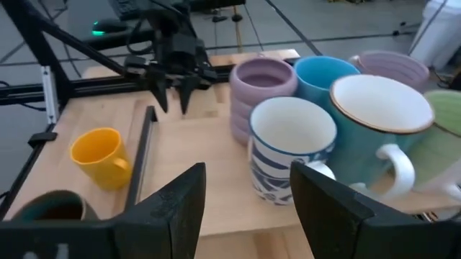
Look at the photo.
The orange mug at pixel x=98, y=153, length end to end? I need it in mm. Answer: 122 millimetres
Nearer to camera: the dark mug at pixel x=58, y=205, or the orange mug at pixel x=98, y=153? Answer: The dark mug
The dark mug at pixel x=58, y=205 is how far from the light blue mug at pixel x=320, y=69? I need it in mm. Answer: 437 millimetres
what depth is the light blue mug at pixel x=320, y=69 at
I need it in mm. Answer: 342 millimetres
